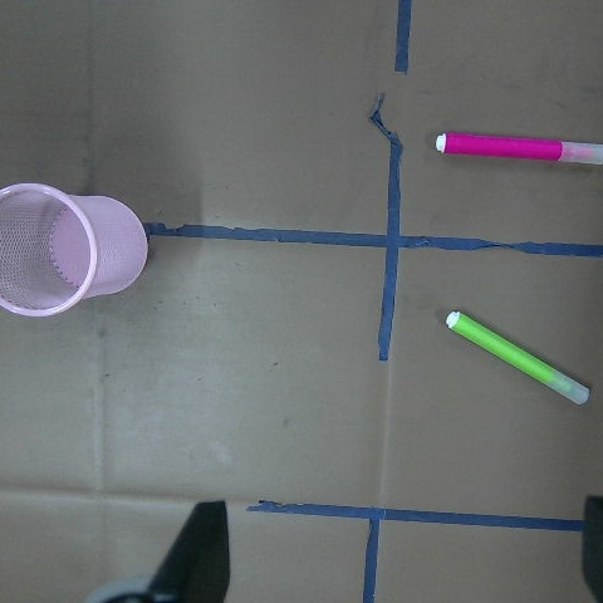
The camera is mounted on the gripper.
### Please report the left/right offset of the pink pen at column 452, row 143 from the gripper.
right 2.4 inches

### Suppose you drive the end effector forward by 20 inches. Would you still come up short of the pink pen at column 452, row 143?
no

### As seen by the hand camera, should the hand move up or down to line up on the pink pen at column 452, row 143?
up

